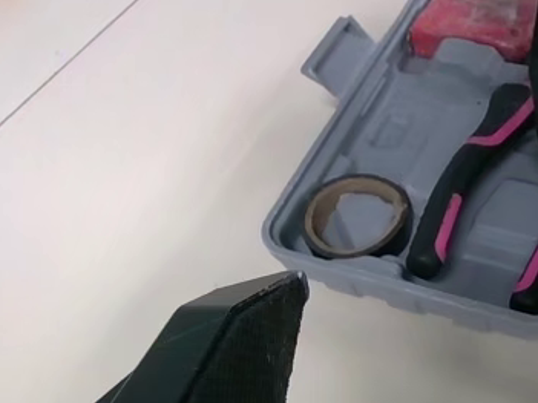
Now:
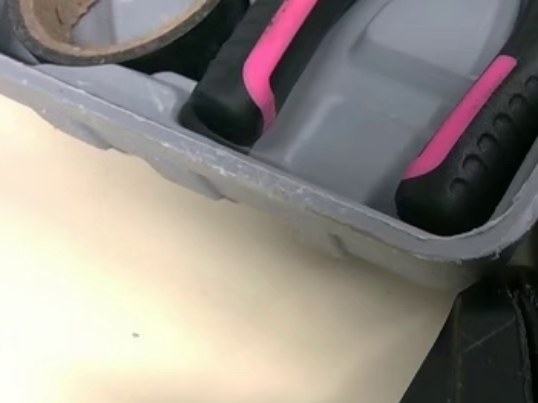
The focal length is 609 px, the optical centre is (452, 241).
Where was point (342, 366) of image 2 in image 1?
[318, 299]
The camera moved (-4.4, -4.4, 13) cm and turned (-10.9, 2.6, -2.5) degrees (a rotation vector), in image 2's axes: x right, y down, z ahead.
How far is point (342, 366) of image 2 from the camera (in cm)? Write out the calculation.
Match in image 1: (318, 299)
Lens distortion: small
Corrected for the turn = (318, 299) rotated by (10.9, -2.6, 2.5) degrees = (289, 176)
Disparity in y = 176 - 366 = -190 px
Pixels from centre = 176 - 241 = -65 px
Depth = (focal length * move down - pixels from centre * move ahead) / disparity = (609 * (-4.4) - (-65) * 13) / (-190) = (-2679.6 - (-845)) / (-190) = -1834.6 / (-190) = 9.7 cm
